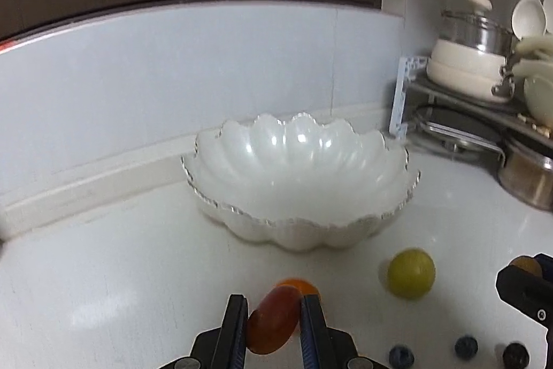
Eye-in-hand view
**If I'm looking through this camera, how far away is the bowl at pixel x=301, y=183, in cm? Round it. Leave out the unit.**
46

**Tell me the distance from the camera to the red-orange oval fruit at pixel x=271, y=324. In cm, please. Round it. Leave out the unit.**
11

